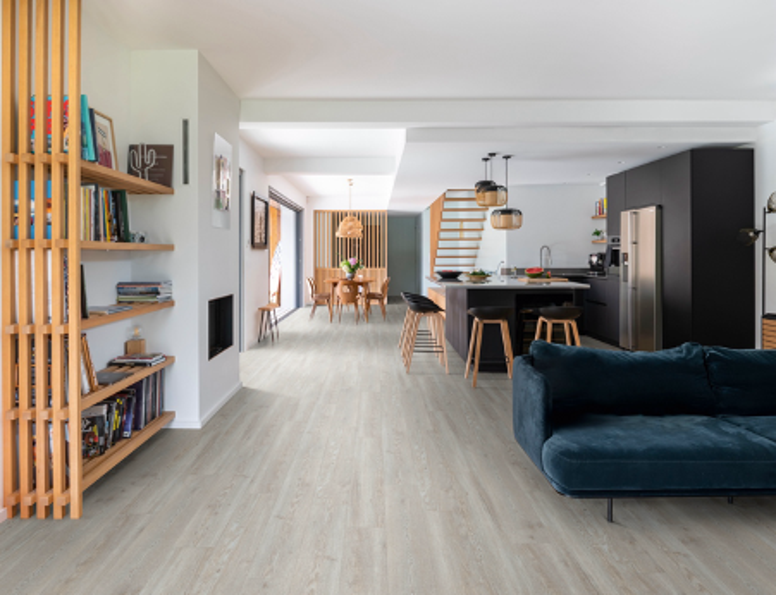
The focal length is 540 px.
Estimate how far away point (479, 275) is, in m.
6.494
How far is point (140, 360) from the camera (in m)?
3.457
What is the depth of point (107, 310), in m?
3.041
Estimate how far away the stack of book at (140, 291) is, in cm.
356.8
